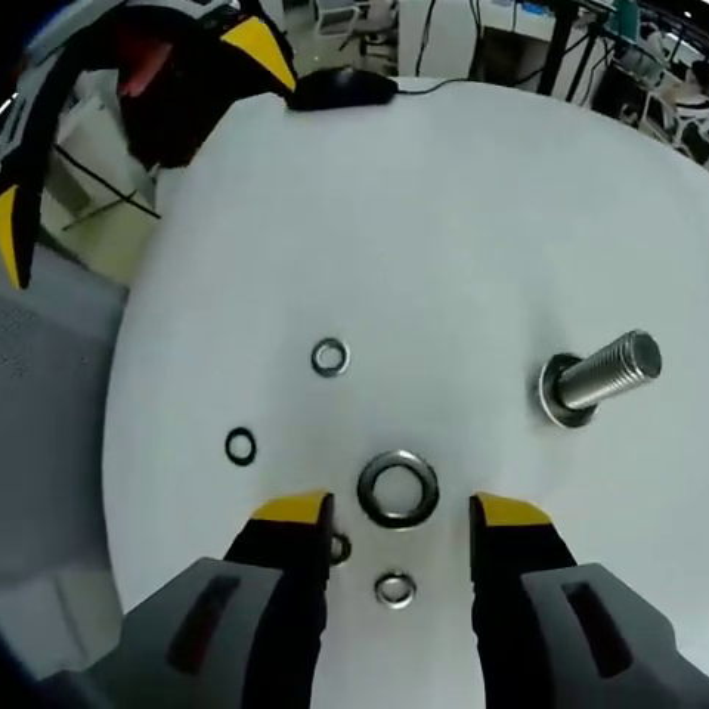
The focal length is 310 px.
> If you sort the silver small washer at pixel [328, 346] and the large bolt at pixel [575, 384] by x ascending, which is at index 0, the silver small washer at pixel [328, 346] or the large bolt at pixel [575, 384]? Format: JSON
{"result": "the silver small washer"}
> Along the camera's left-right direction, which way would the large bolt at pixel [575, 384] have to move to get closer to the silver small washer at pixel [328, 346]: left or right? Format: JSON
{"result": "left"}
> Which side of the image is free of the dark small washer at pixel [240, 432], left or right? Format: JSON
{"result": "right"}
